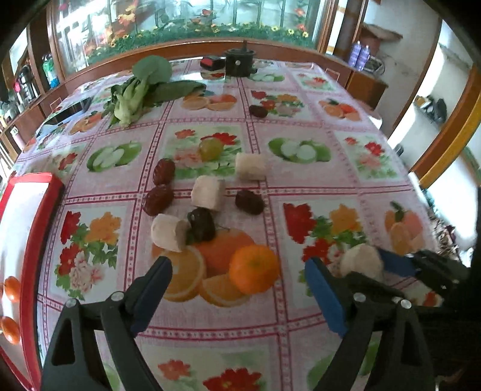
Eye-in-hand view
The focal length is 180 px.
If a printer prints this photo starting from its top edge, which of the chunk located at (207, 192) or the orange located at (254, 269) gets printed first?
the chunk
In top-left-origin pixel coordinates, would checking whether the y of the green grape located at (211, 147) is below the y of the orange located at (254, 269) numerically return true?
yes
Moving straight at a fixed speed, which of the green grape located at (211, 147) or the orange located at (254, 269) would take the camera more seconds to touch?
the green grape
